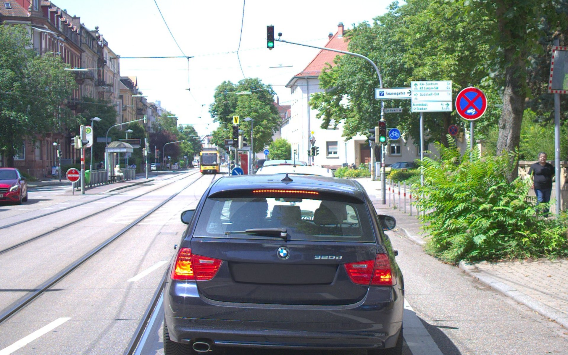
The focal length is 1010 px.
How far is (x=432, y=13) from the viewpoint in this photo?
45518mm

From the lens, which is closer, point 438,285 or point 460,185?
point 438,285

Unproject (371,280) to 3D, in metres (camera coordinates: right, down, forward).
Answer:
(0.60, 0.71, 6.79)

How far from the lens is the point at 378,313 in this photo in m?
6.72

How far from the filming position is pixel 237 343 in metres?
6.74

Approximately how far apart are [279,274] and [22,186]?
34343mm

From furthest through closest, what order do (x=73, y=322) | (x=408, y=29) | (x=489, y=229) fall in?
1. (x=408, y=29)
2. (x=489, y=229)
3. (x=73, y=322)

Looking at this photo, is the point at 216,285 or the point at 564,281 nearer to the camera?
the point at 216,285

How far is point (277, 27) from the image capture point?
36689 mm

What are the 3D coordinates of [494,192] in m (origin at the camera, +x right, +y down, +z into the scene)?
(3.46, 0.30, 16.51)

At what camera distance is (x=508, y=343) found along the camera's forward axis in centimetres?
896

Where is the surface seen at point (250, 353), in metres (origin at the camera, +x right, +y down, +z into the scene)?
(-0.21, 1.17, 6.69)

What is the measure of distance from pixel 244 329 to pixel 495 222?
9.76 metres

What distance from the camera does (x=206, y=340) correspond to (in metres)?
6.67

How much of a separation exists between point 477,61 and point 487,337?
36.1 meters

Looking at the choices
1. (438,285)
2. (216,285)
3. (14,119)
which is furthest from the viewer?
(14,119)

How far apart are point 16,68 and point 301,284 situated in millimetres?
73107

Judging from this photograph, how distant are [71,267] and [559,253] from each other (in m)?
7.36

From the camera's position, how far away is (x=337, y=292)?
675cm

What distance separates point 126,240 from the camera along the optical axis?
19.9 metres

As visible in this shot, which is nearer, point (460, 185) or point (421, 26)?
point (460, 185)

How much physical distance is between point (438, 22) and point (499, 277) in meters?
31.8

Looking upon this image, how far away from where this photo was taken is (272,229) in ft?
28.3
